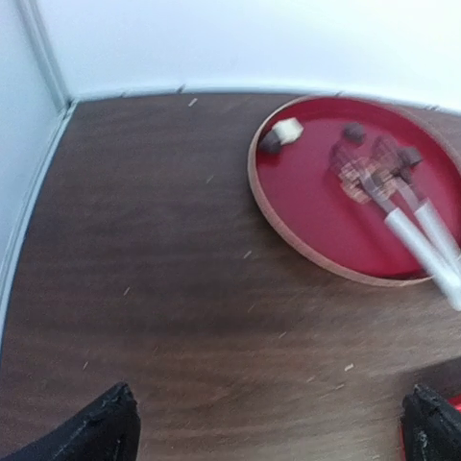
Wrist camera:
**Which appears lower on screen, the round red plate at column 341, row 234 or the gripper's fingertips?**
In the photo, the gripper's fingertips appear lower than the round red plate at column 341, row 234.

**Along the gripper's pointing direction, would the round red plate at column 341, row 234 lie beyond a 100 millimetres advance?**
Yes.

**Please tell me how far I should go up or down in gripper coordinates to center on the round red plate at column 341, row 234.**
Move 55 millimetres down.

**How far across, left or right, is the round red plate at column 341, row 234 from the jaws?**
That's 79 millimetres right.

